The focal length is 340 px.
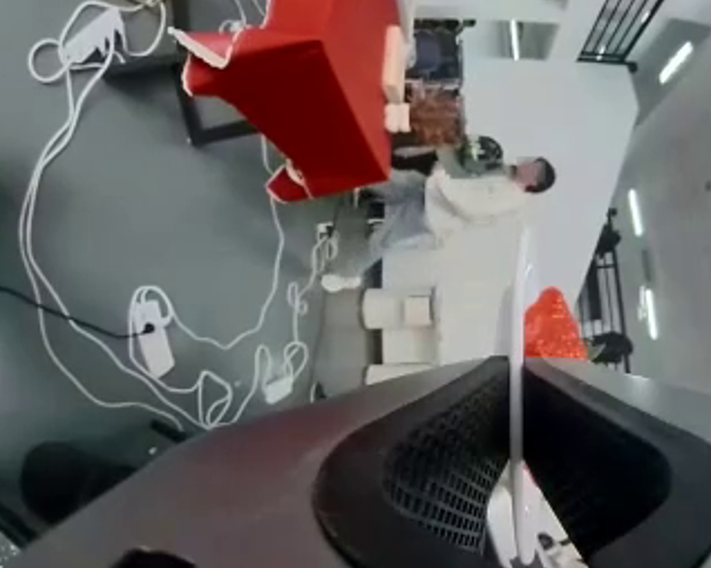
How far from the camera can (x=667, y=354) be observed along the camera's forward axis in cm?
463.2

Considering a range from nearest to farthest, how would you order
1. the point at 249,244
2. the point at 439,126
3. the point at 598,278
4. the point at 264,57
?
the point at 264,57, the point at 439,126, the point at 249,244, the point at 598,278

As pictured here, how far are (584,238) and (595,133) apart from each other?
4.584ft

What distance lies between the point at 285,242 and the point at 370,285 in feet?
6.086

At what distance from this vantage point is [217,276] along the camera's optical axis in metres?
1.478

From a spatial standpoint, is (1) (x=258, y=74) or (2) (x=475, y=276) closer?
(1) (x=258, y=74)

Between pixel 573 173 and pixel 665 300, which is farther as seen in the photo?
pixel 665 300

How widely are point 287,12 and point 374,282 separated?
3.348m

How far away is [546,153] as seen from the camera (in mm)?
3250

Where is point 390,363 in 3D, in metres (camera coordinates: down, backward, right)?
(0.812, -3.615, 0.323)

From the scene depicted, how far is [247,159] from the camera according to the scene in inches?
62.06

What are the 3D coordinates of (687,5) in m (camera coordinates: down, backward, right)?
(-3.280, -1.745, 3.682)

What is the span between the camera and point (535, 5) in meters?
2.620

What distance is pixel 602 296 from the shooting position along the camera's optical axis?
4489mm

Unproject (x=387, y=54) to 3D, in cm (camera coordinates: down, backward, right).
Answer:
(-70.9, -93.4, 5.0)

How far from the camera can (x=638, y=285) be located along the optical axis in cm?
479.1

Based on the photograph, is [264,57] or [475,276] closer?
[264,57]

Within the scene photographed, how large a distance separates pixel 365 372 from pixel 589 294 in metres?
3.650

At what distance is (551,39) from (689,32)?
224.7cm

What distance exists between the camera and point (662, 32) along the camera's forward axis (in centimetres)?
240.9

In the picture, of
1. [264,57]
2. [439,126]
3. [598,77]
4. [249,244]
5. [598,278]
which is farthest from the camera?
[598,278]

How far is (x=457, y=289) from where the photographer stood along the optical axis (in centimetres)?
352.3

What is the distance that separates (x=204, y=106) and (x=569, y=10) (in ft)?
12.904
